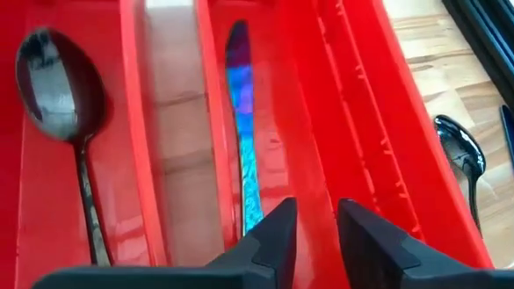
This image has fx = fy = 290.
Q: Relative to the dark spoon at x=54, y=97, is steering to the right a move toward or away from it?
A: away from
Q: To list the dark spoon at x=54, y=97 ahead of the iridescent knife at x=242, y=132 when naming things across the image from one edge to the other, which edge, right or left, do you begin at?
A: left
